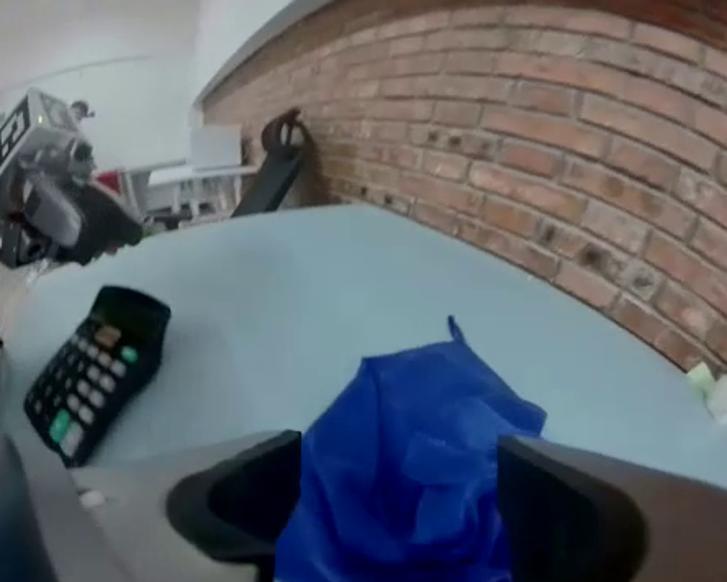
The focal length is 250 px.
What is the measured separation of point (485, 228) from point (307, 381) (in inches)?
18.23

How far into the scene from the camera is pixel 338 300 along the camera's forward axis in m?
0.305

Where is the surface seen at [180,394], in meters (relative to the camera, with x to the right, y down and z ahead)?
(-0.156, 0.082, 0.177)

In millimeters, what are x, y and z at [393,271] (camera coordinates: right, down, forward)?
(46, -31, 381)

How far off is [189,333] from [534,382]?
1.203ft

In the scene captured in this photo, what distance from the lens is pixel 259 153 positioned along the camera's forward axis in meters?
1.311

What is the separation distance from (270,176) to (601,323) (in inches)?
38.21

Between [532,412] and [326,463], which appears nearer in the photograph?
[326,463]

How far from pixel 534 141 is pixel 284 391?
54.0cm

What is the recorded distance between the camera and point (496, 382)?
0.204 m

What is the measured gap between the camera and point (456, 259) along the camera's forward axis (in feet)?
1.451

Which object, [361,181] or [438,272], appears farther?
[361,181]

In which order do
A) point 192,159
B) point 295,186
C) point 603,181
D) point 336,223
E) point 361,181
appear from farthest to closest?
point 192,159, point 295,186, point 361,181, point 336,223, point 603,181

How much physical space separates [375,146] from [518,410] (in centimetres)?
70.8

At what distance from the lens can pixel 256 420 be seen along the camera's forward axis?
6.57 inches

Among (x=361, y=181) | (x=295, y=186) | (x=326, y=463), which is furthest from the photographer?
(x=295, y=186)

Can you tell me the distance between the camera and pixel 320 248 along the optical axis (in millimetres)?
428

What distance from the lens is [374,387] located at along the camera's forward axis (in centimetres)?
19.6

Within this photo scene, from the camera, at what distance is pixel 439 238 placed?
0.530m

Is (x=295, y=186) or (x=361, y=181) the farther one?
(x=295, y=186)

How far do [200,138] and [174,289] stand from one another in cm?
146.4

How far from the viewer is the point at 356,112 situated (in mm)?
673

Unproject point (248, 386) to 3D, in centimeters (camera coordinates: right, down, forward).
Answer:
(-9.9, 7.8, 19.3)
